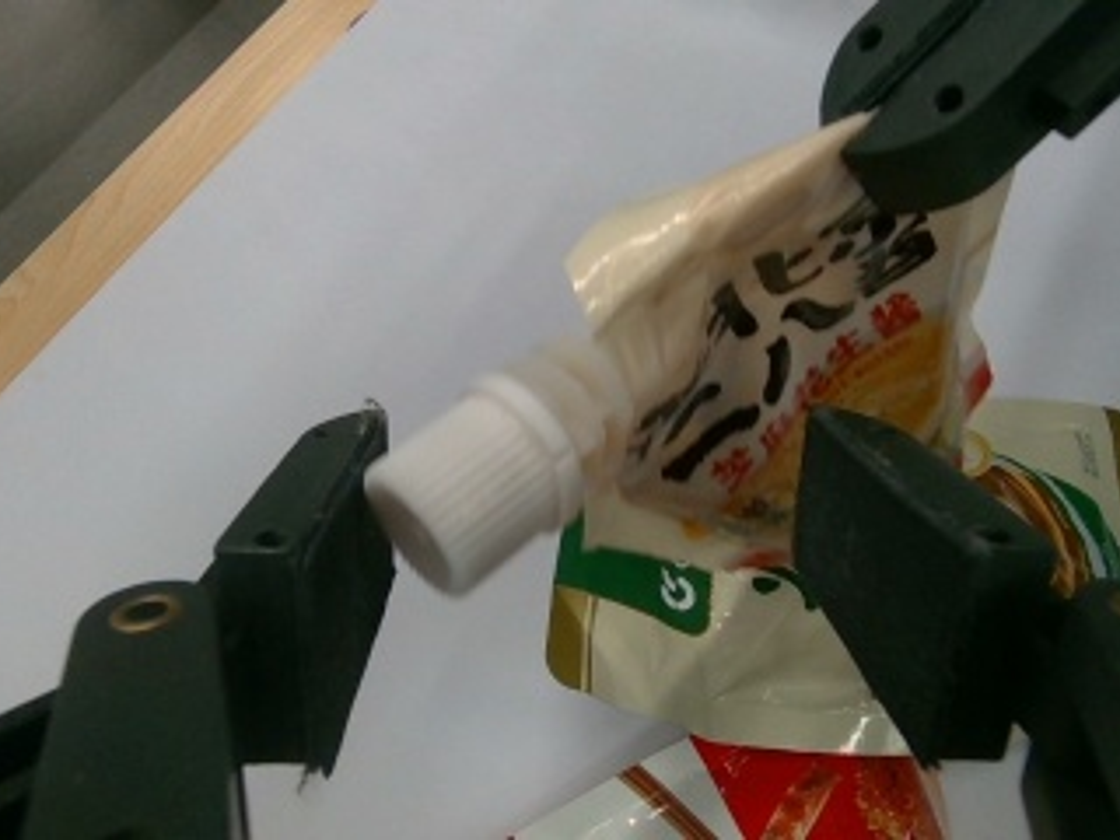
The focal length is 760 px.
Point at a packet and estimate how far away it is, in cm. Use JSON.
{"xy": [712, 789], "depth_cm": 20.7}
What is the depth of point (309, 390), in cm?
31.3
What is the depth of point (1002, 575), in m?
0.07
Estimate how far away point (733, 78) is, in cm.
34.9
